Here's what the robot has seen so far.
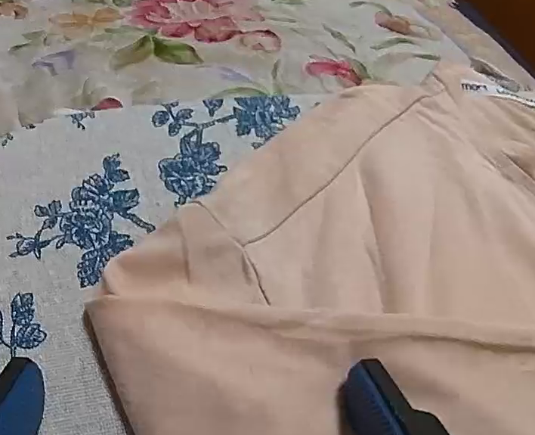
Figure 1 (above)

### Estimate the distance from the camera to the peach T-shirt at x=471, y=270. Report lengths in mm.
around 151 millimetres

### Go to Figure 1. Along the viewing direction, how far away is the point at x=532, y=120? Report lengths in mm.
around 219 millimetres

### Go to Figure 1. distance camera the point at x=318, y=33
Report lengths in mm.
around 824 millimetres

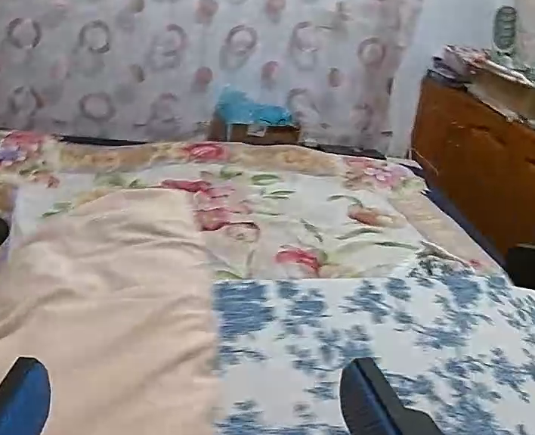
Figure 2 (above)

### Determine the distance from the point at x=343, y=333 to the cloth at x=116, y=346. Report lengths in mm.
around 171 millimetres

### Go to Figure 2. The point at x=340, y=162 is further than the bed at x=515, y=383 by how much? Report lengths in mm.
around 1148 millimetres

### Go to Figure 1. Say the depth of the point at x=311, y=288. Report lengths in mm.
around 135 millimetres

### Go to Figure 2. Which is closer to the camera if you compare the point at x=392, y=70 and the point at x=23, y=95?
the point at x=23, y=95

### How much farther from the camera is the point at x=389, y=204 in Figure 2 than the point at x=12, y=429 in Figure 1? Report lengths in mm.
1210 millimetres

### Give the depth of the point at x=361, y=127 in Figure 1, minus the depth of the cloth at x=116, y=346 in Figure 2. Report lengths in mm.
-67 millimetres

